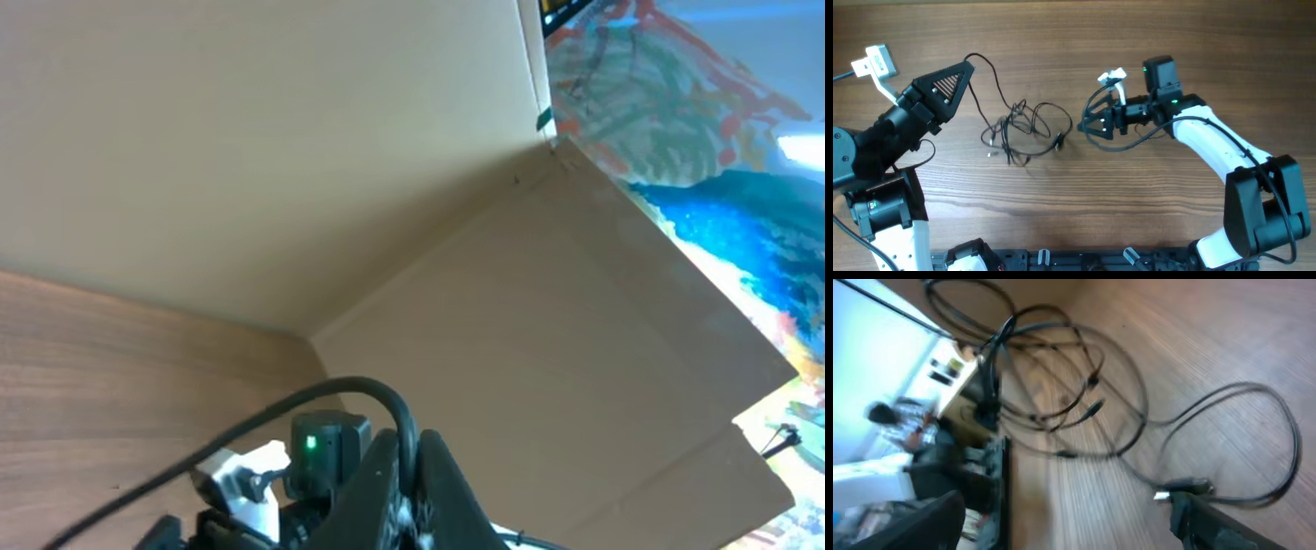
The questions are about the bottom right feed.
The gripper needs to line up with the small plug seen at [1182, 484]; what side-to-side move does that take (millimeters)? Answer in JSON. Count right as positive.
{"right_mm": 106}
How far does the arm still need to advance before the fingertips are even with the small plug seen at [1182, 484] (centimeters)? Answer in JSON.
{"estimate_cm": 11.5}
